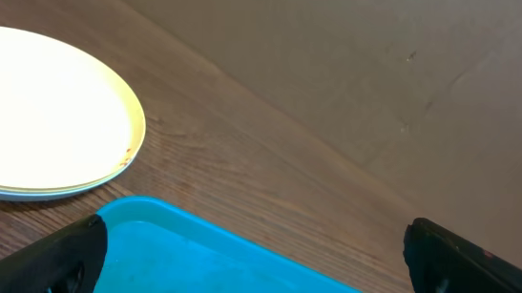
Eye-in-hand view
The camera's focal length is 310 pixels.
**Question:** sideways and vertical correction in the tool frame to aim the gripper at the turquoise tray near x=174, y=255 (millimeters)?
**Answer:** In the gripper's frame, pointing the fingers straight at the turquoise tray near x=174, y=255 calls for a shift of 69 millimeters to the left and 140 millimeters down.

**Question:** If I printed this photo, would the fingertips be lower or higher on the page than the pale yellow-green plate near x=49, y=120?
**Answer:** The fingertips are lower in the photo.

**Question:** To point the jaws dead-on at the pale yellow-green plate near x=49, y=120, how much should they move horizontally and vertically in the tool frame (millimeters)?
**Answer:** Move the gripper 188 millimeters to the left and 49 millimeters down.

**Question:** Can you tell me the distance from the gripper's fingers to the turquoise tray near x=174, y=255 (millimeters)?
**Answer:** 192 millimeters away.

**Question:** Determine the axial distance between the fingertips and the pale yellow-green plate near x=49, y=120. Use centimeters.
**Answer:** Close to 17.8 centimeters.

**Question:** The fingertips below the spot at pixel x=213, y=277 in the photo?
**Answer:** No.

